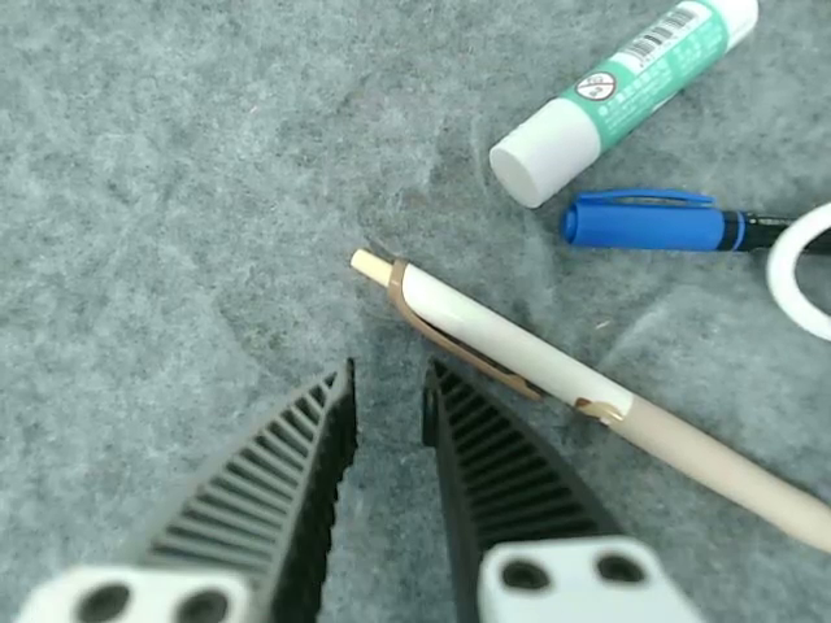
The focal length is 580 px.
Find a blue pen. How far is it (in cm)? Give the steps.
Pixel: (627, 217)
Opposite edges: (564, 216), (791, 224)
Apparent size = √((791 − 564)² + (224 − 216)²) = 227 px
True size ≈ 6.0 cm
Depth = focal length × true size ÷ apparent size = 580 × 6.0 ÷ 227 = 15.3 cm
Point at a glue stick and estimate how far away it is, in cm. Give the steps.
Pixel: (561, 142)
Opposite edges: (604, 62), (648, 116)
Apparent size = √((648 − 604)² + (116 − 62)²) = 70 px
True size ≈ 1.9 cm
Depth = focal length × true size ÷ apparent size = 580 × 1.9 ÷ 70 = 15.7 cm
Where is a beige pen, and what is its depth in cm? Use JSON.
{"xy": [451, 318], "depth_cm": 15.3}
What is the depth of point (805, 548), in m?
0.149
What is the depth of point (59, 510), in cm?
15.5
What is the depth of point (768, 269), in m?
0.160
